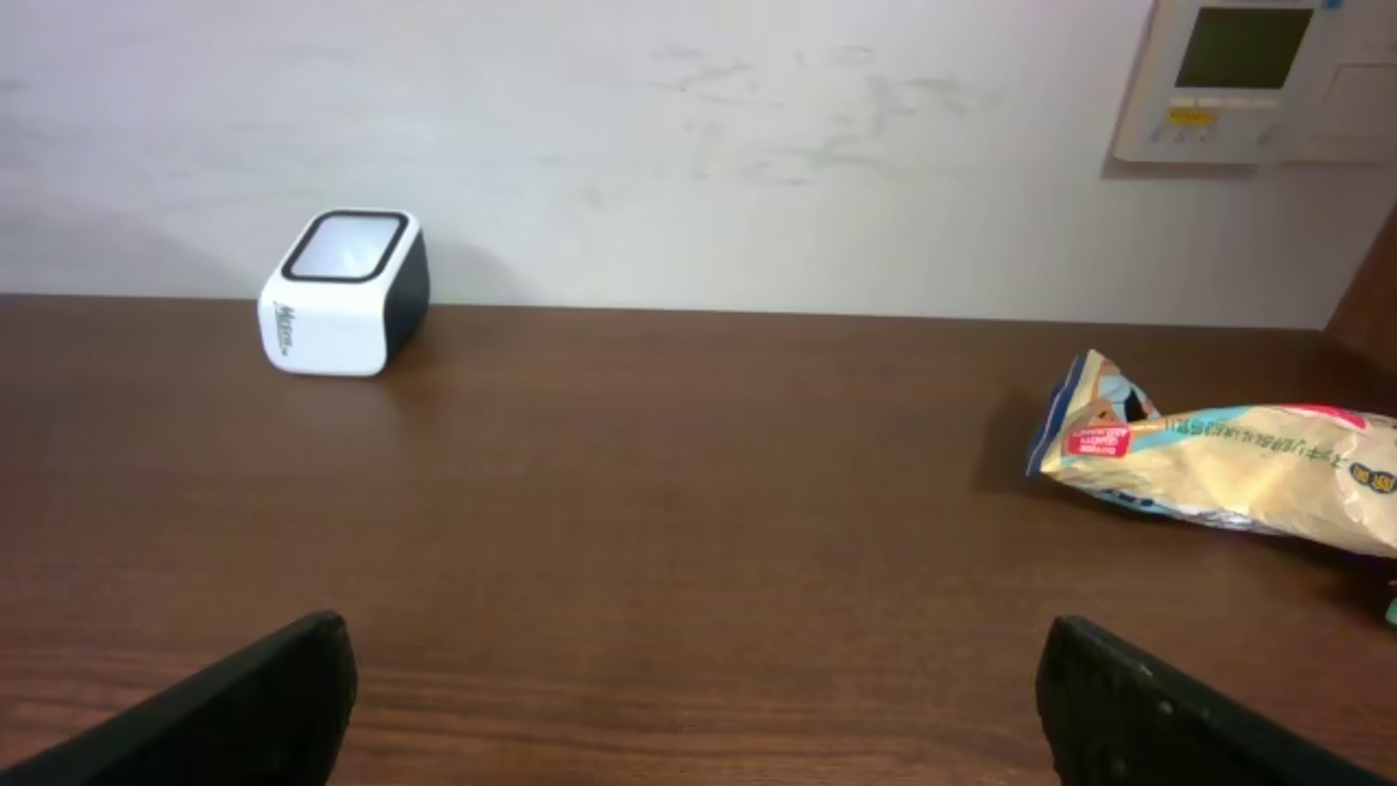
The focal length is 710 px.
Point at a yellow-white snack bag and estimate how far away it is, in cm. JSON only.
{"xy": [1234, 463], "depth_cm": 35.7}
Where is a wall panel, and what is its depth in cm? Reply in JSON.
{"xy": [1245, 79], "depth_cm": 52.9}
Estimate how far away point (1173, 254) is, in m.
0.607
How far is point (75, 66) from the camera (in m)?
0.546
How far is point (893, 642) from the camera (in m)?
0.312
